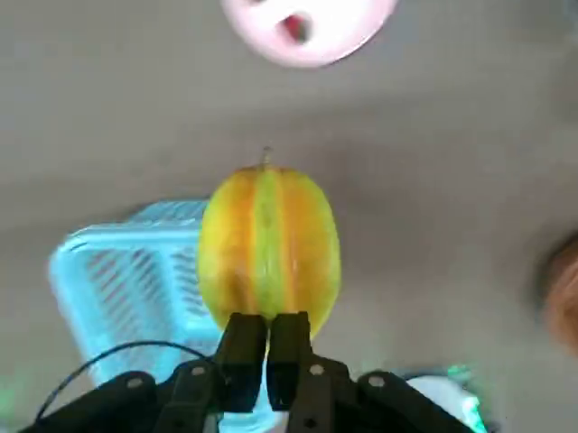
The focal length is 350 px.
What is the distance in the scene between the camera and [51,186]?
1.738ft

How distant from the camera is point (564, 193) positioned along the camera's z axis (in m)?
0.489

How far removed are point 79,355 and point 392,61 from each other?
76.5cm

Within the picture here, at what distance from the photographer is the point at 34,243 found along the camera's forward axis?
57.7 cm

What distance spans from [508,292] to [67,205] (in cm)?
72.2

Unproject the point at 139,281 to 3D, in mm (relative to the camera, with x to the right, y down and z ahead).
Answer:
(-221, 90, 505)

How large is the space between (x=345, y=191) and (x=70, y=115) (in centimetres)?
39.9

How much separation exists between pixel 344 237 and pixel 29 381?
2.399 ft

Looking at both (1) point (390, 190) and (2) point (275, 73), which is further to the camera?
(1) point (390, 190)

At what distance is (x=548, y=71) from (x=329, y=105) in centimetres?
26.8

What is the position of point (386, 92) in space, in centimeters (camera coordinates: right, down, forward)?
(12.0, -16.3, 44.4)

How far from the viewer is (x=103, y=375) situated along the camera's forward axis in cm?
45.2

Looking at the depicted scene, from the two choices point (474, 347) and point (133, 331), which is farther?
point (474, 347)

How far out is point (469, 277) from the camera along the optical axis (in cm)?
55.9

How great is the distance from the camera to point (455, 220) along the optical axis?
51.7cm

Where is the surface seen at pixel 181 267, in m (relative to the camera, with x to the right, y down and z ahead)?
(-0.181, 0.077, 0.571)

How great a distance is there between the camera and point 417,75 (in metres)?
0.433

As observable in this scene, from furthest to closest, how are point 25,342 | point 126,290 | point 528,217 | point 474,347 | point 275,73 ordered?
point 25,342 → point 474,347 → point 528,217 → point 126,290 → point 275,73

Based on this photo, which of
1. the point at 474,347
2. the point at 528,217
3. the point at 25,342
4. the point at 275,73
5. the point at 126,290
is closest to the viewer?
the point at 275,73

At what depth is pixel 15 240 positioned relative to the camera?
57.6 cm

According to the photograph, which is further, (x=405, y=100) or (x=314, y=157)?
(x=314, y=157)

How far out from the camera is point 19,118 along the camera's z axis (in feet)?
1.596

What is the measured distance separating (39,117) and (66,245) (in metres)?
0.243
